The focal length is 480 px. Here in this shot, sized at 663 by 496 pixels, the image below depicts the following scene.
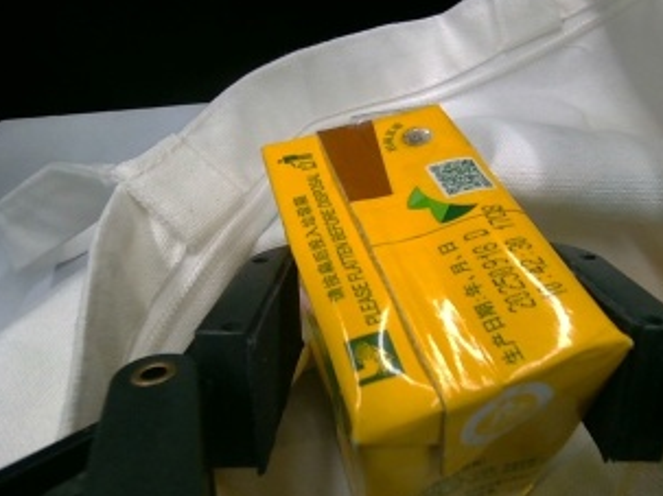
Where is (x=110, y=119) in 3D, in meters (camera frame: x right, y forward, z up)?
(-0.135, 0.308, 0.080)

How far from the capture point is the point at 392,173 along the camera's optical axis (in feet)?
0.244

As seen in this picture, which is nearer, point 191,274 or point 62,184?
point 191,274

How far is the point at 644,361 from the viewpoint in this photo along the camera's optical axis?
0.196 ft

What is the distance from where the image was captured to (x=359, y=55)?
0.608ft

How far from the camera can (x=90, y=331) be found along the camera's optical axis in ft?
0.349

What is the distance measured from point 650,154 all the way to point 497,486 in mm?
99

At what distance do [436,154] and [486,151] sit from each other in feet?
0.199

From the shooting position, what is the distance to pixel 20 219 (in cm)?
18.4

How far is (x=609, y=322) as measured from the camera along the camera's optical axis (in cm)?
5.9

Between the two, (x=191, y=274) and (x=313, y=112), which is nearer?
(x=191, y=274)

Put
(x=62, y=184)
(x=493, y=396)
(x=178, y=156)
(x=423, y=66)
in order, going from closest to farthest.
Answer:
(x=493, y=396) → (x=178, y=156) → (x=62, y=184) → (x=423, y=66)

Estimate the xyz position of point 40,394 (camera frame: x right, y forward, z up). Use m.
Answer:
(-0.064, 0.111, -0.032)

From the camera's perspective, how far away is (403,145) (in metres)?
0.078

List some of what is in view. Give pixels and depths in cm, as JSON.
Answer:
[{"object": "carton", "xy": [432, 313], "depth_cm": 6.0}, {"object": "bag", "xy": [620, 116], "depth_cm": 16.6}]

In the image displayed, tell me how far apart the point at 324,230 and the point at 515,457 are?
46mm

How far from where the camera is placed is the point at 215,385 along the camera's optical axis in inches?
2.74

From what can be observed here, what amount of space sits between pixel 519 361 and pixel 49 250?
18.9 cm
